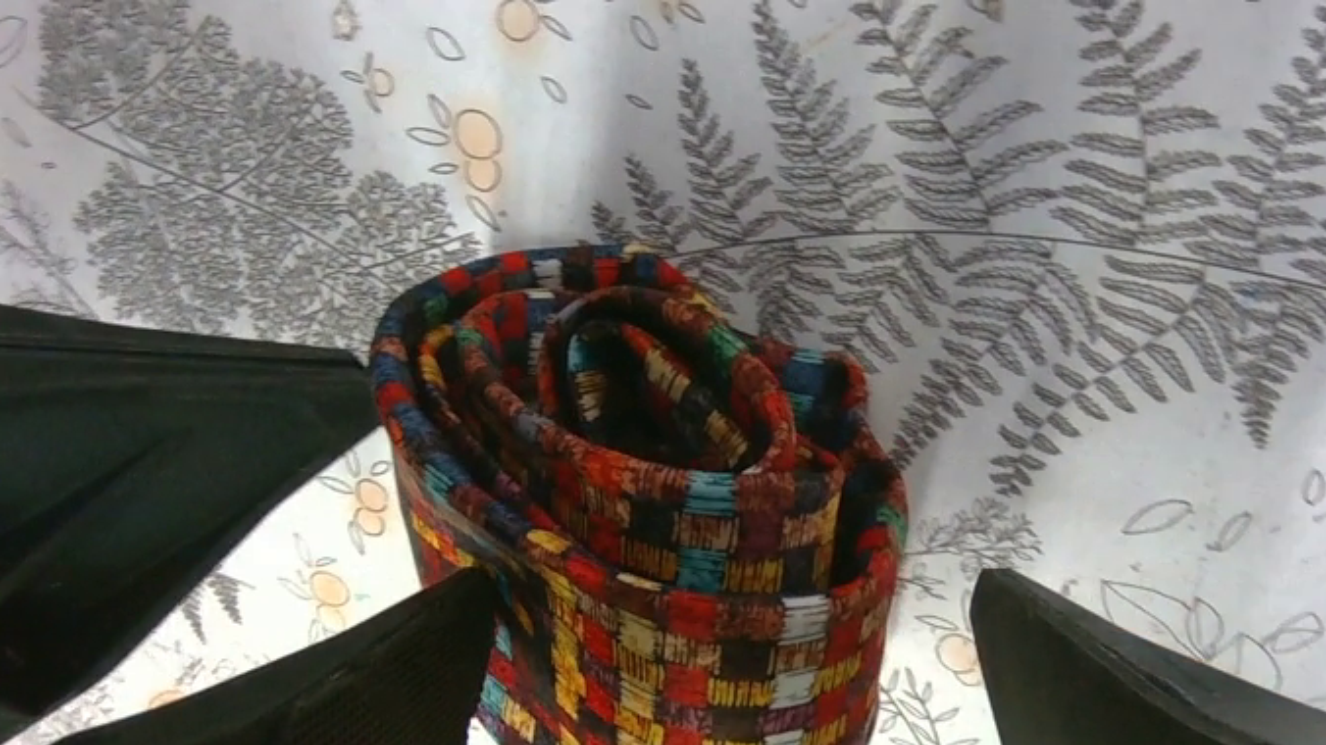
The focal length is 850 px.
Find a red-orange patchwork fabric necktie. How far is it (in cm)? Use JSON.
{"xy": [636, 700], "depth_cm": 12.0}
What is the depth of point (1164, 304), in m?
0.15
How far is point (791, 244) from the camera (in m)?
0.16
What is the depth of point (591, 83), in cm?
16.5
